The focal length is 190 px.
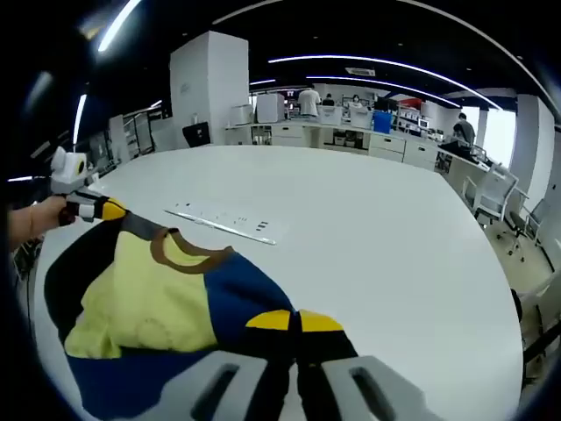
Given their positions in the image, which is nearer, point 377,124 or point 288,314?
point 288,314

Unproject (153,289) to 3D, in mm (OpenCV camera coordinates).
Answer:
(-132, 65, 135)

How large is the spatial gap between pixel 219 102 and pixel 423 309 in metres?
2.926

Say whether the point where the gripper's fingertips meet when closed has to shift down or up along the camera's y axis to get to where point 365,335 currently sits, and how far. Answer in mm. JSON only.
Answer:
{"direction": "down", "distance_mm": 56}

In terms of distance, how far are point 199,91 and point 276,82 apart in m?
4.292

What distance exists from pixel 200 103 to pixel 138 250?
2.733m

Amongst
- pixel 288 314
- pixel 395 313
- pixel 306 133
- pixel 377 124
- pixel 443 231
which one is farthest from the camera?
pixel 306 133

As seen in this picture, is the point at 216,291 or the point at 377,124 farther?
the point at 377,124

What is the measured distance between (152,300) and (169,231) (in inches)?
4.99

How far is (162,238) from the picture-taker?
0.214 meters

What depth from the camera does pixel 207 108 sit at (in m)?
2.000

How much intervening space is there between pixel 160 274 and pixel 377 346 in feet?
0.757

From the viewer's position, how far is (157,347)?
0.101 meters

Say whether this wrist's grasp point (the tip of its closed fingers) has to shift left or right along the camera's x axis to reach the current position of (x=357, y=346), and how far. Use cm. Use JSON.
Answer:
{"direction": "right", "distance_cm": 5.3}

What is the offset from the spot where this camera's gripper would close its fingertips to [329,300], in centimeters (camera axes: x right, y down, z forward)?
(3.2, 2.9, 5.9)

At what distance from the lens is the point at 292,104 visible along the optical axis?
3.975m

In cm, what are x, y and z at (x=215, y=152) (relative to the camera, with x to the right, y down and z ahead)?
(-37.2, -35.5, 82.1)

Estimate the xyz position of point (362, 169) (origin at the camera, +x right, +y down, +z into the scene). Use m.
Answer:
(0.230, -0.169, 0.536)

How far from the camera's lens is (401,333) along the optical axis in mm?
141

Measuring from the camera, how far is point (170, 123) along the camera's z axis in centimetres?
233.4

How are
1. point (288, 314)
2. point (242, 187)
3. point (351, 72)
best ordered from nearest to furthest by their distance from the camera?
point (288, 314)
point (242, 187)
point (351, 72)

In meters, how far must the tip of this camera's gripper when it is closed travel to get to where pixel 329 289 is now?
0.081

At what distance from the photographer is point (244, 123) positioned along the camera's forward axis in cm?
210.1

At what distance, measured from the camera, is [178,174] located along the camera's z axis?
580 millimetres

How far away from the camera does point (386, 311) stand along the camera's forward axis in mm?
167

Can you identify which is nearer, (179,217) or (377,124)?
(179,217)

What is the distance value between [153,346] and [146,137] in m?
6.608
